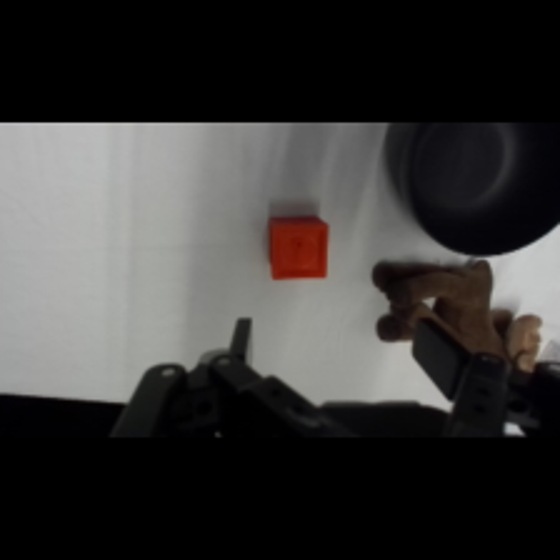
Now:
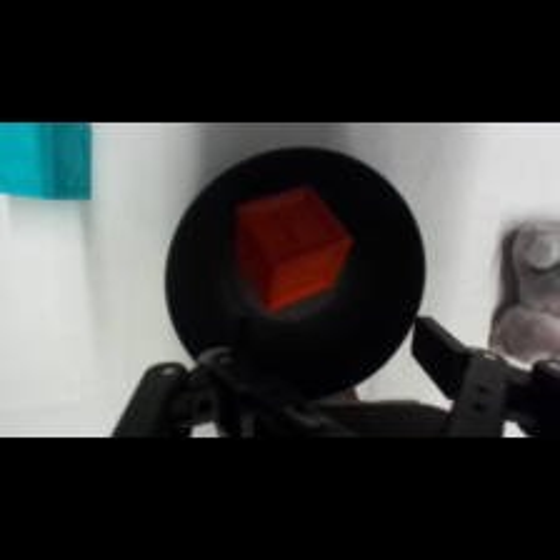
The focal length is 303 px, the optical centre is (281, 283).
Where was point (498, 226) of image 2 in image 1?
out of view
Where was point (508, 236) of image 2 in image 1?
out of view
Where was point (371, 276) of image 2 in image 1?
[530, 172]
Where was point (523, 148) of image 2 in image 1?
out of view
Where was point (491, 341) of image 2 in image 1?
out of view
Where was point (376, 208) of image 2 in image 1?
out of view
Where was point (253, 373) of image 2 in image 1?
on the gripper
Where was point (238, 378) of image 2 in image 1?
on the gripper
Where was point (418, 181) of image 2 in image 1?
out of view
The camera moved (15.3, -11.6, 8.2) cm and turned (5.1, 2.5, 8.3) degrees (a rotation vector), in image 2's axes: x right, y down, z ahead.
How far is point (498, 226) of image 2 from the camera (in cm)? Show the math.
Match in image 1: out of view, so can't triangulate
Depth by eye ≈ 27.7 cm
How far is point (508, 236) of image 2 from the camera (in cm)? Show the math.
Match in image 1: out of view, so can't triangulate
Depth by eye ≈ 28.1 cm
